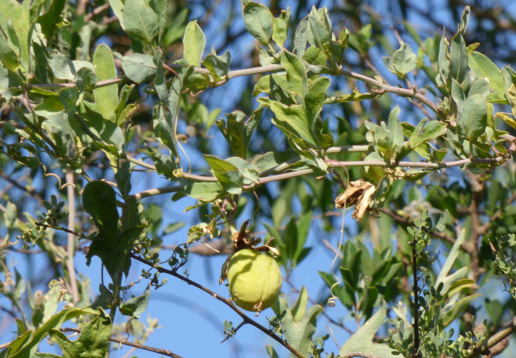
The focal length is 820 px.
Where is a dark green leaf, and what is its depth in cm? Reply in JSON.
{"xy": [472, 117], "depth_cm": 51.9}
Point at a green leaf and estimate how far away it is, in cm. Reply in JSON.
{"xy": [168, 106], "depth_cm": 52.4}
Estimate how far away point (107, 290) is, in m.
0.565
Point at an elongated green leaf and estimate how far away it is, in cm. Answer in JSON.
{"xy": [102, 75], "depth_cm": 55.6}
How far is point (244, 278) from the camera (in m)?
0.544
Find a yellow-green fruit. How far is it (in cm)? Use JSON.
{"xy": [254, 280], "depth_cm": 54.3}
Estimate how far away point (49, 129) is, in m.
0.567
